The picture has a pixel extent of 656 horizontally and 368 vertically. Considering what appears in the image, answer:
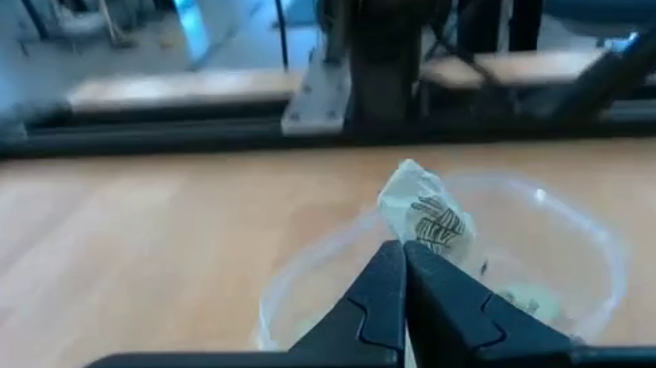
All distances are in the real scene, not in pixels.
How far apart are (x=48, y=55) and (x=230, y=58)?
172.1 cm

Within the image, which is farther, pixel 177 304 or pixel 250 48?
pixel 250 48

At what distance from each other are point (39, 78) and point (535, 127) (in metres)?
3.57

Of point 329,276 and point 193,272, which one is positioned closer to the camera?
point 329,276

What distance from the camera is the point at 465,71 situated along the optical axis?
0.38 meters

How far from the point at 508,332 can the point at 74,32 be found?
4625mm

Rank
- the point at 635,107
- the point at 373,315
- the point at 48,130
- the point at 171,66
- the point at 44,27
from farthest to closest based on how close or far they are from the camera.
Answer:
the point at 44,27 → the point at 171,66 → the point at 48,130 → the point at 635,107 → the point at 373,315

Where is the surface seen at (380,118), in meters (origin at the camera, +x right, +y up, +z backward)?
(0.041, 0.052, -0.338)

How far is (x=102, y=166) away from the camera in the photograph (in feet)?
1.22

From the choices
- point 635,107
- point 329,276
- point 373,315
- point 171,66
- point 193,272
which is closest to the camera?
point 373,315

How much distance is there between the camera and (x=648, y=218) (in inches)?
8.97

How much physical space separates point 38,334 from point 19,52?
4375 millimetres

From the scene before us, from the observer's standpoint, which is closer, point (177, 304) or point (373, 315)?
point (373, 315)

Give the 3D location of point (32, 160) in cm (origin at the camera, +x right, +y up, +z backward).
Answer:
(-26.0, 2.1, -39.8)

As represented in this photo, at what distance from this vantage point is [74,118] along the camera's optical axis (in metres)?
0.44

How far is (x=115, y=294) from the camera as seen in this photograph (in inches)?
9.76

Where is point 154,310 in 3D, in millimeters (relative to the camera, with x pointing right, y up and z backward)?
(-91, -66, -234)

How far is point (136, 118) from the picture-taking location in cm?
42.4

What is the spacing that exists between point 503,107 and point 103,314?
291mm

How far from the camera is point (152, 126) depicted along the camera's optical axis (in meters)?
0.41

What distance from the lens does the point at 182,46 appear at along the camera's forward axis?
10.684ft

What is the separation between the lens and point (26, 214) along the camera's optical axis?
32.8 cm

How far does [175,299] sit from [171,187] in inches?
4.46
